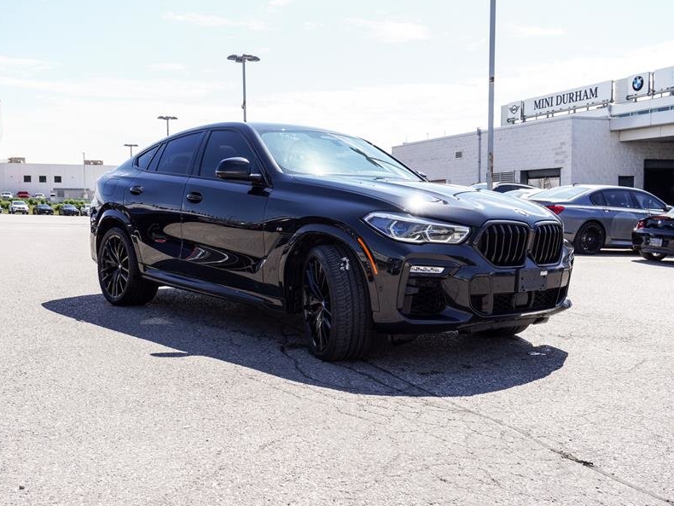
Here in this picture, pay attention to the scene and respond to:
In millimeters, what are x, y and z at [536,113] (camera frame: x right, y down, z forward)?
(11569, -8077, 43446)

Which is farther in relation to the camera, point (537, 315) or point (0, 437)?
point (537, 315)

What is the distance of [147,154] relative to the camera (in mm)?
7372

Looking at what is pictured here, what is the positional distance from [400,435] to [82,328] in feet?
12.0

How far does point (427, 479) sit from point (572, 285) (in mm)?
7027

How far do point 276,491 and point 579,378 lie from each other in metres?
2.53

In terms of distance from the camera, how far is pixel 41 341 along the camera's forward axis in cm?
573

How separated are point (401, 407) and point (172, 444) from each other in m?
1.25

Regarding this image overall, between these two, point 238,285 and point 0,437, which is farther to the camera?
point 238,285

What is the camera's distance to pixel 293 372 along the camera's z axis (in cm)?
475

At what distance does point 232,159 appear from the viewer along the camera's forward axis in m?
5.50

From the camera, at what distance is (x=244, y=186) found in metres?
5.76

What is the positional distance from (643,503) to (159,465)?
194 cm

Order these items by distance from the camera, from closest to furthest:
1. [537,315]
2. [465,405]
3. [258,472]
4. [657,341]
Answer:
[258,472] < [465,405] < [537,315] < [657,341]

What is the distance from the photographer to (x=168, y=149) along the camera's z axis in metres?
7.01

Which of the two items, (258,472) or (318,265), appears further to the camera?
(318,265)

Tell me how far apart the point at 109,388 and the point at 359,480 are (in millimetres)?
1984

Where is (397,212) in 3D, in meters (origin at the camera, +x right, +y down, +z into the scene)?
(0.38, -0.25, 4.68)

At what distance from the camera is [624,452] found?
11.1 feet

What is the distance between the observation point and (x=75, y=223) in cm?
3867

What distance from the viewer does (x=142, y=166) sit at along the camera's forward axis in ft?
24.0

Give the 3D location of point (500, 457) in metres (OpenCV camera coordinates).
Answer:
(0.72, 0.90, 3.28)

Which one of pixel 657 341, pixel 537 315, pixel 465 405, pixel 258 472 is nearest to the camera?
pixel 258 472
